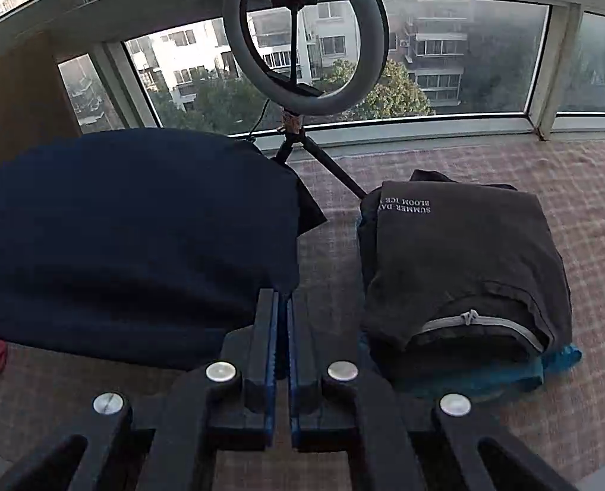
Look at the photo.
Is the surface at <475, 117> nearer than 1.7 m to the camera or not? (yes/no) yes
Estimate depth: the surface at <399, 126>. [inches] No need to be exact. Roughly 31 in from the viewpoint.
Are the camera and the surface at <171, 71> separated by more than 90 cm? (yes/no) no
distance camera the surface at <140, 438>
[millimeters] It's 69 mm away.
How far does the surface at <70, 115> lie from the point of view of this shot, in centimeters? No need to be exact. The depth is 55 cm.
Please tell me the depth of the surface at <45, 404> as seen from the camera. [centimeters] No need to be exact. 51 cm.
